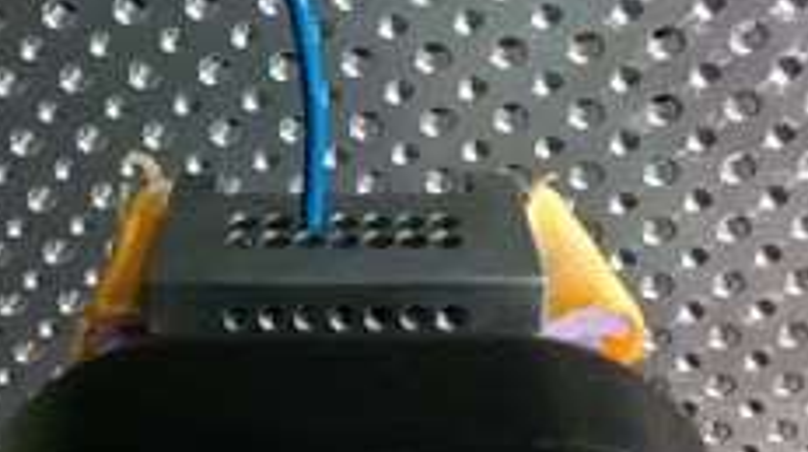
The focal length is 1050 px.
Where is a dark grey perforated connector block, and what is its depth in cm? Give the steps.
Position in the image: (417, 268)
Edges: (155, 259), (536, 254)
Apparent span = sqrt((536 - 155)**2 + (259 - 254)**2) = 381 px
Actual span ~ 3.8 cm
Depth = focal length * actual span / apparent span = 1050 * 3.8 / 381 = 10.5 cm
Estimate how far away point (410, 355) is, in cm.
8.3
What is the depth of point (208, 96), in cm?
29.5
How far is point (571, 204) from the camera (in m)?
0.30
